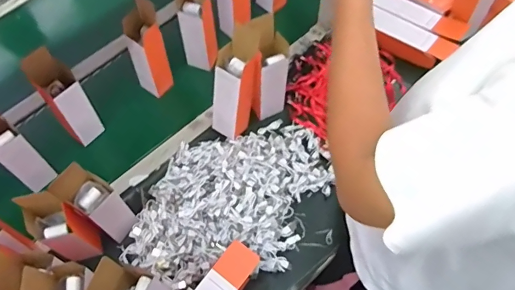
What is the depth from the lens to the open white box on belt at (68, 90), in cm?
91.5
